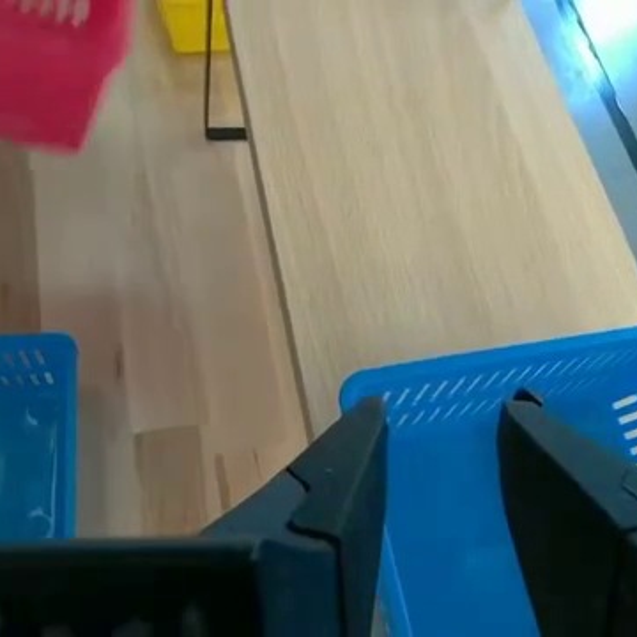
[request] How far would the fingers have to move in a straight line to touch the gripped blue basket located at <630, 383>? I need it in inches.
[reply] 6.7 inches
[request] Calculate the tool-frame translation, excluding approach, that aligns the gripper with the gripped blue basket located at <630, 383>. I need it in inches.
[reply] right 3.7 inches, down 2.2 inches
